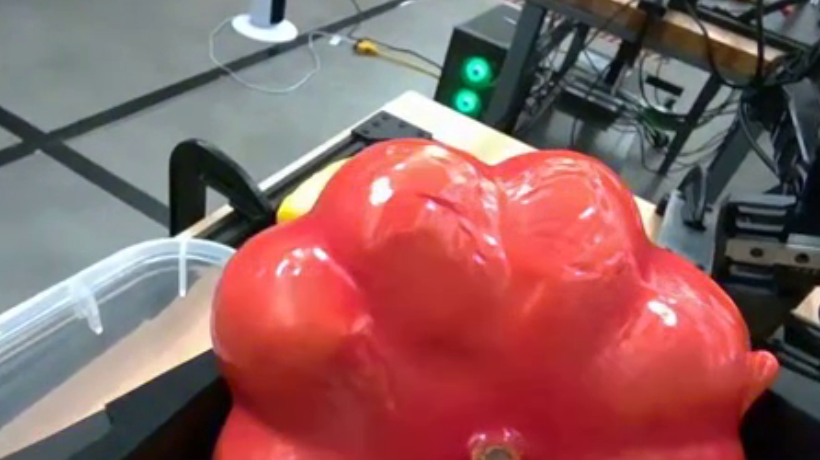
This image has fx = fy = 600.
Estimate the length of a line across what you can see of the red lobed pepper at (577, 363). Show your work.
True size: about 7.5 cm
Endpoints: (221, 363), (776, 363)
Size in the image = 776 - 221 = 555 px
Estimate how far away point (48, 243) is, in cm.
152.6
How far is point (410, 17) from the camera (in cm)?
331.3
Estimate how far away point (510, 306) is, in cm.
7.1
